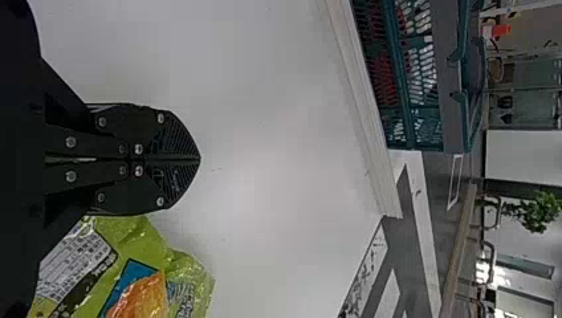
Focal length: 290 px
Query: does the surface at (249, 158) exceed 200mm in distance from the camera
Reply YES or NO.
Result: YES
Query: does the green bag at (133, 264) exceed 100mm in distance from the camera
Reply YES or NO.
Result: YES
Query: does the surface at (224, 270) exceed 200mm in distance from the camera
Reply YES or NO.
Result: YES
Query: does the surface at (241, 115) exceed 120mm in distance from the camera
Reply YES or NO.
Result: YES
